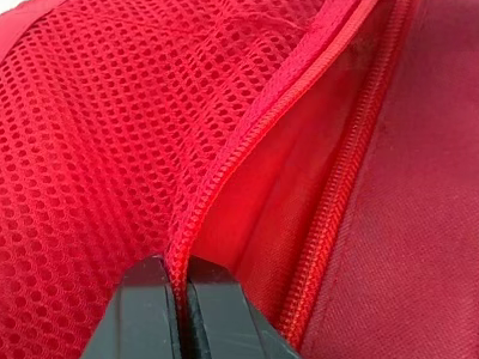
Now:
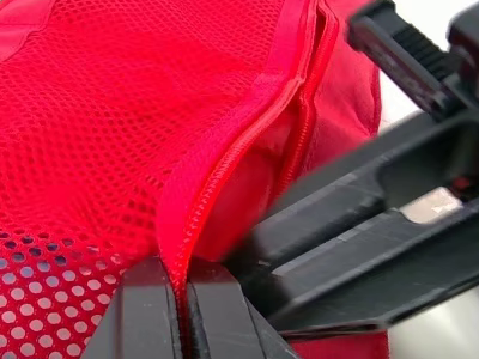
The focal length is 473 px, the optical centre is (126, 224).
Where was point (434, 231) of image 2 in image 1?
out of view
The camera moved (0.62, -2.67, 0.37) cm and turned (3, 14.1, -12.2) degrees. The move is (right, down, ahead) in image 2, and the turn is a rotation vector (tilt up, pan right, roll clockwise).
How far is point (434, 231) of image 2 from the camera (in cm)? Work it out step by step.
Match in image 1: out of view, so can't triangulate
Depth ≈ 9.2 cm
